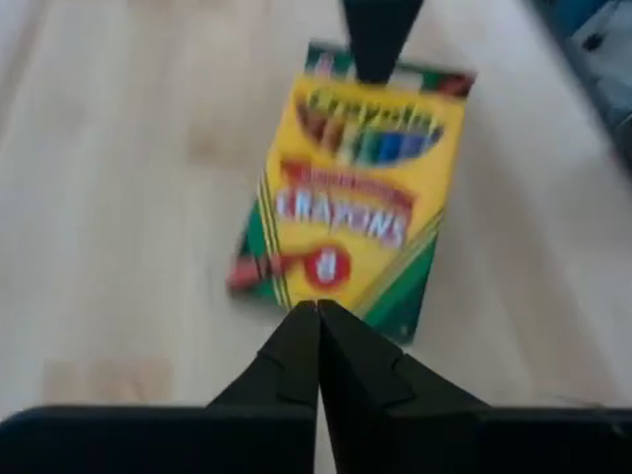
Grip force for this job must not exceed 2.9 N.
Query: Report the depth value at the box seen at 361,198. (in inches) Return JSON.
Result: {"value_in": 6}
Query: Tell me the distance from the camera to point 399,153. (in inches) Return JSON.
Result: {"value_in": 6}
Query: How much greater is the camera distance to point 544,109 than to point 516,238, in inches? Return JSON.
Result: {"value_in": 2}
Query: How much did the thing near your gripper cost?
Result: I can't tell its price from a photo.
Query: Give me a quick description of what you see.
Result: I see a blurry view of a yellow and green box of Crayola crayons lying on a pale wooden surface, with dark gripper fingers close to it.
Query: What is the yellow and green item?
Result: It is a box of crayons.
Query: Can you tell me which is farther away, point 508,148 or point 41,156? Return JSON.
Result: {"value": "point 508,148"}
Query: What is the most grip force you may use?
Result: 2.9 N
